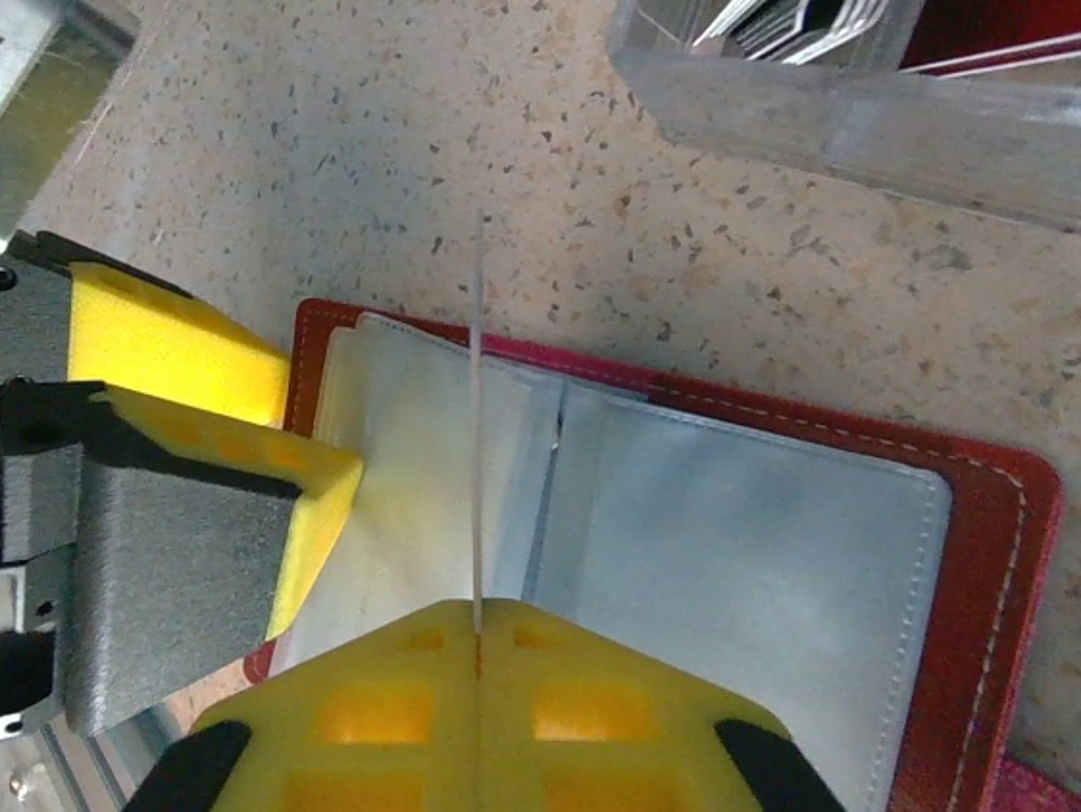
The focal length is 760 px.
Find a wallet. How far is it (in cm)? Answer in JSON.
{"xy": [980, 505], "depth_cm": 10.0}
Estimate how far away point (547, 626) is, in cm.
8.2
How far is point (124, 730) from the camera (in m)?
0.28
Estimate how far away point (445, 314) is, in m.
0.17
